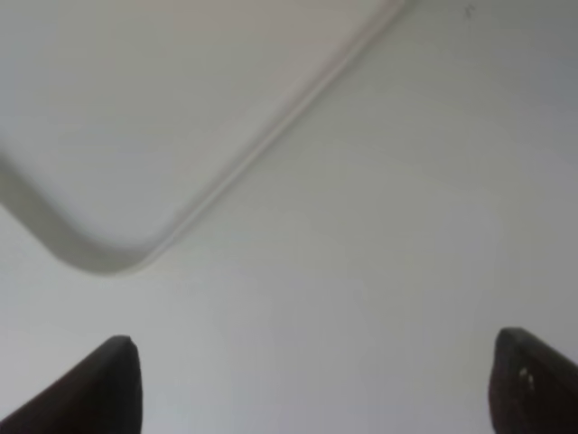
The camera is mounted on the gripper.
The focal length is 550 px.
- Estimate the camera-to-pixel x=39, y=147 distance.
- ~238 mm
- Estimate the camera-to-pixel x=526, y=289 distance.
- ~227 mm
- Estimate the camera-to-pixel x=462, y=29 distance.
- ~207 mm
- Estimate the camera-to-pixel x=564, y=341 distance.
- ~228 mm
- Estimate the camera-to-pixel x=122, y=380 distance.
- ~100 mm
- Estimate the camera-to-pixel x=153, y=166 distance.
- ~234 mm
